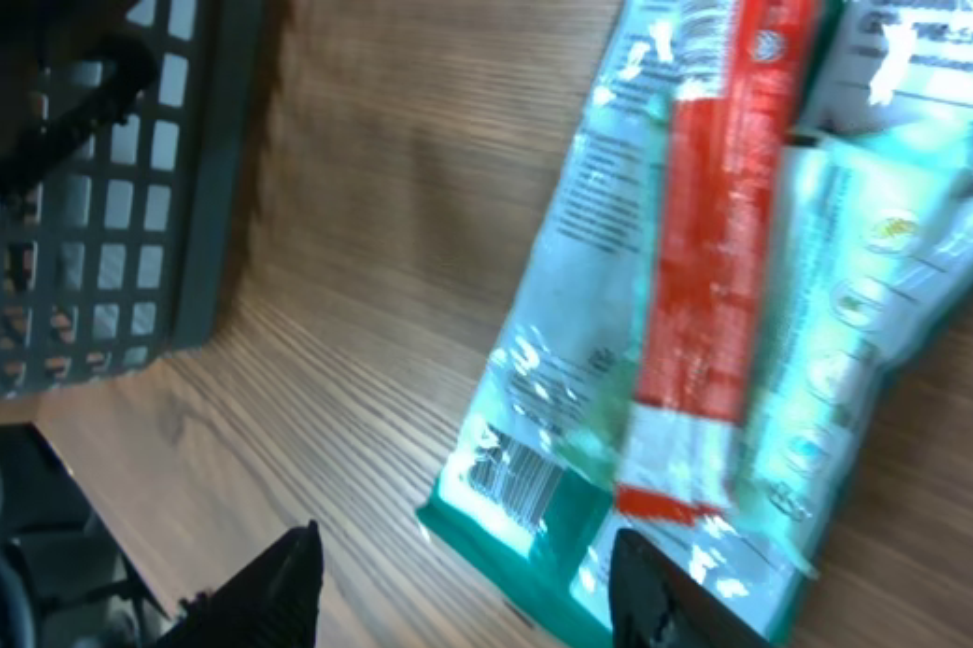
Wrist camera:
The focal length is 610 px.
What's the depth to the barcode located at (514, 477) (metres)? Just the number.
0.238
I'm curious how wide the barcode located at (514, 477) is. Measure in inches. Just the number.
1.3
